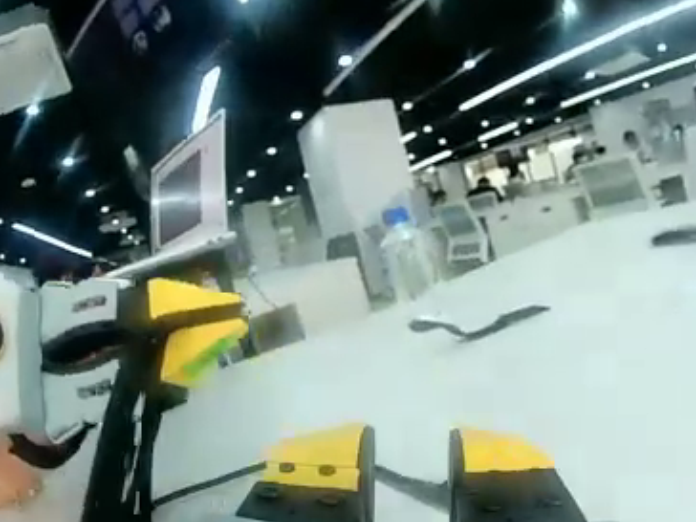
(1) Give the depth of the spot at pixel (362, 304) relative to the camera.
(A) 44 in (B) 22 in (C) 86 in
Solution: (C) 86 in
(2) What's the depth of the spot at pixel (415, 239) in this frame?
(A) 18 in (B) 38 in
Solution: (A) 18 in
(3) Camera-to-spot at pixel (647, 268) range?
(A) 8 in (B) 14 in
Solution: (B) 14 in
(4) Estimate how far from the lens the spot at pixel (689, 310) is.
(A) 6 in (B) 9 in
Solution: (B) 9 in
